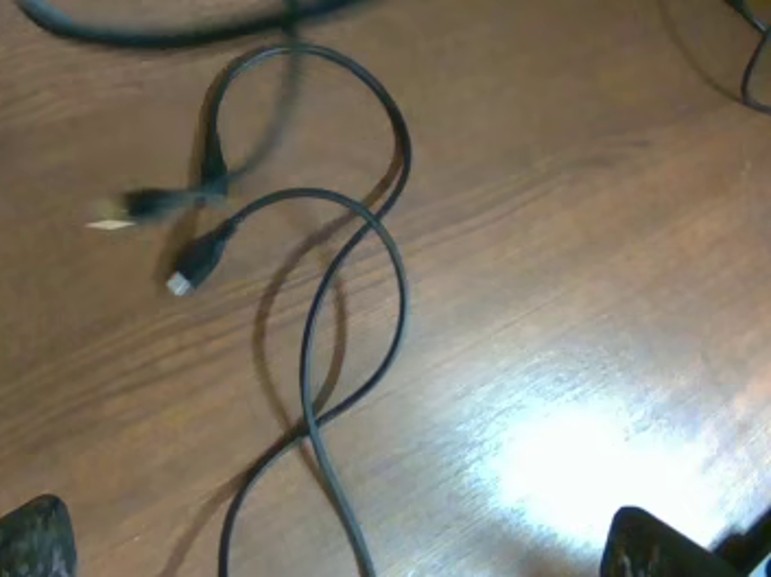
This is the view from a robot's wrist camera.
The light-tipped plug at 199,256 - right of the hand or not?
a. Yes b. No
b. No
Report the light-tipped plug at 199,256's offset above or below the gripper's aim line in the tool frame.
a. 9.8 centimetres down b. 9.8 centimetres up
a. 9.8 centimetres down
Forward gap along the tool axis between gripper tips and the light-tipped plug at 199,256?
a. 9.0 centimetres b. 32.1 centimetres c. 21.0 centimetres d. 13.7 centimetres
b. 32.1 centimetres
